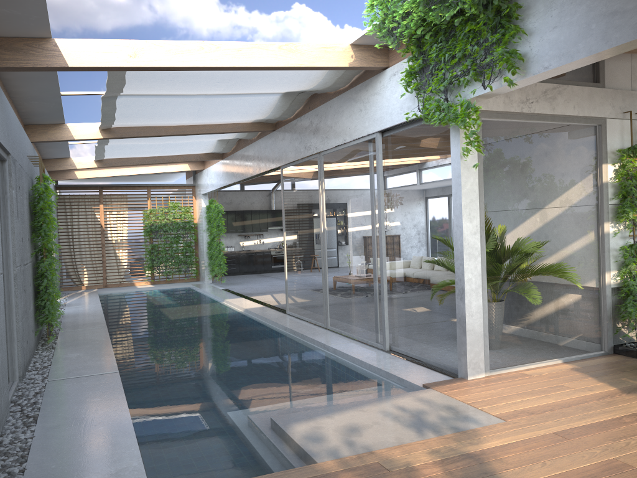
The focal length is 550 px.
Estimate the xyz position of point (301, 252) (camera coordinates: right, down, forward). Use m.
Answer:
(-0.29, 0.23, 9.43)

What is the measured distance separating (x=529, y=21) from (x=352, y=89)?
3190 mm

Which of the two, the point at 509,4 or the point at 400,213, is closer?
the point at 509,4

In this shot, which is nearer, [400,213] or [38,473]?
[38,473]

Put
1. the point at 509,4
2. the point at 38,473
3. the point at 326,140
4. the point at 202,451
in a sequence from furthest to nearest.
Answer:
the point at 326,140 > the point at 509,4 > the point at 202,451 > the point at 38,473

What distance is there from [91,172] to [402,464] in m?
14.0

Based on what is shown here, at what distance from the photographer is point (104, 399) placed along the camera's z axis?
5282 millimetres

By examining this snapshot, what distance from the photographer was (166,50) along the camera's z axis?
18.1ft

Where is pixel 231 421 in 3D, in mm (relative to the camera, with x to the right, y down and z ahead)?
(-752, 1572, 4749)

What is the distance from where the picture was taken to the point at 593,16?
12.9ft

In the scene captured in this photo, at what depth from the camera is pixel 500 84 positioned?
481 cm

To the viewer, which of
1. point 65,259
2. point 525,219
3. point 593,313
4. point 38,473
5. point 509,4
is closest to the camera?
point 38,473

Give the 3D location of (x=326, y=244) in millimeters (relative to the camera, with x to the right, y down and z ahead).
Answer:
(128, 81, 8429)

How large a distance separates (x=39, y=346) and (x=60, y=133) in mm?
3428

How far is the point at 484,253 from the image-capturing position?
18.1ft

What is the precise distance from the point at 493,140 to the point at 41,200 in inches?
241

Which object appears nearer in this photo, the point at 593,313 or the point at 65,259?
the point at 593,313

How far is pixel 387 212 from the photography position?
689cm

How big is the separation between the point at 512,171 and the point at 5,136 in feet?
17.1

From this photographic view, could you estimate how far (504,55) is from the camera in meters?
4.60

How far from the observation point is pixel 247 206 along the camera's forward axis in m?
20.2

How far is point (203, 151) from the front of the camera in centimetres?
1325

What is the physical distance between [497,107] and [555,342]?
2.57 meters
